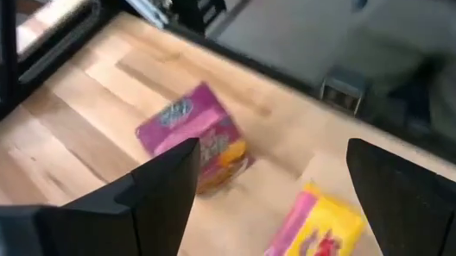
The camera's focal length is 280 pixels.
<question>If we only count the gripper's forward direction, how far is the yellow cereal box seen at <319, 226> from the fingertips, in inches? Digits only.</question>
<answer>1.5</answer>
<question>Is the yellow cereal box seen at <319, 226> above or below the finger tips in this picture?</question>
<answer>below</answer>
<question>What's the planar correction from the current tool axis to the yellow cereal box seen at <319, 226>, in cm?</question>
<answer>3.1 to the right; 7.3 down</answer>
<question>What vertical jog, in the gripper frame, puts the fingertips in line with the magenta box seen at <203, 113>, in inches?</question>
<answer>1.1 down</answer>
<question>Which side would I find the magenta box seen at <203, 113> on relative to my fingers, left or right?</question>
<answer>left</answer>
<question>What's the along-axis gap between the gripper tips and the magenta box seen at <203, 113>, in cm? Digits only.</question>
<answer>11.0</answer>
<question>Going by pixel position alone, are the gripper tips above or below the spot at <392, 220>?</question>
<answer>above</answer>
